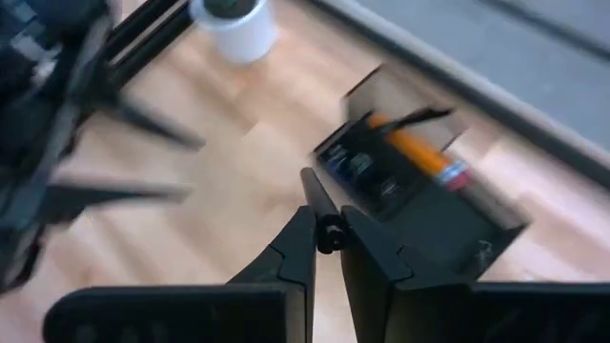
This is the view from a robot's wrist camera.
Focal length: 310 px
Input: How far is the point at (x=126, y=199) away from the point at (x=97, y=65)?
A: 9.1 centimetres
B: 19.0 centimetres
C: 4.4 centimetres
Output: A
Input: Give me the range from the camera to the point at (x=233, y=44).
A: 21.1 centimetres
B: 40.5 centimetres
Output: B
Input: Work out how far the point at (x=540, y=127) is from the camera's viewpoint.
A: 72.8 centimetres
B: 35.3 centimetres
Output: B
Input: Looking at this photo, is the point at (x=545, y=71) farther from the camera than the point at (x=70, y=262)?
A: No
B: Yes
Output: B
